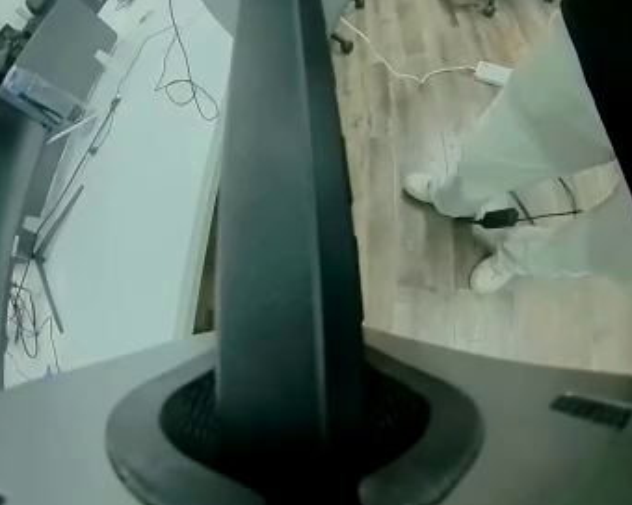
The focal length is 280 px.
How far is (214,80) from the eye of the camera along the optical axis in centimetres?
42.6

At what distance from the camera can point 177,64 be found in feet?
1.590

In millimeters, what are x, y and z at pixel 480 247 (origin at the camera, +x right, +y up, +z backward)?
(578, -2, -944)

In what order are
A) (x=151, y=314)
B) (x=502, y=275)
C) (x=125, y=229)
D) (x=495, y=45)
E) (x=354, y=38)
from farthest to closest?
(x=354, y=38) > (x=495, y=45) > (x=502, y=275) > (x=125, y=229) > (x=151, y=314)

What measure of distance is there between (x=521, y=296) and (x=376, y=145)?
30.81 inches

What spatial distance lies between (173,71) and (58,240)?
1.613 ft

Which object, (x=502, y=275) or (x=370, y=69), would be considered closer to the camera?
(x=502, y=275)

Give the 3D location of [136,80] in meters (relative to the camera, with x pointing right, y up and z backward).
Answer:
(-0.454, 0.421, -0.535)

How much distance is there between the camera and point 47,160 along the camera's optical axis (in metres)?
0.537

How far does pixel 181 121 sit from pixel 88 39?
0.622 m

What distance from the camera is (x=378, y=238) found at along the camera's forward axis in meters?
1.063

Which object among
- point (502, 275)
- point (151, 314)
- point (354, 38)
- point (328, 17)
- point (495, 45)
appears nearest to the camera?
point (328, 17)

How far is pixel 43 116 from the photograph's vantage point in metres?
0.440

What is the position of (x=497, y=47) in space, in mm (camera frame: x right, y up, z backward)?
(884, 895, -981)

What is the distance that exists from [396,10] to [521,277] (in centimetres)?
144.3

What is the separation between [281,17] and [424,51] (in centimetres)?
144.0

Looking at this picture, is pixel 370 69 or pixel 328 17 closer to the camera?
pixel 328 17

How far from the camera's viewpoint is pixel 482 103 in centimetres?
98.8

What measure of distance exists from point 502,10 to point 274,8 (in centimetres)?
175.2

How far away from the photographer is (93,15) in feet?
1.721

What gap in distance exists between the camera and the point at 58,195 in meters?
0.551

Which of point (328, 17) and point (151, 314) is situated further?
point (151, 314)

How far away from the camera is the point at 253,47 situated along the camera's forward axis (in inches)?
2.78
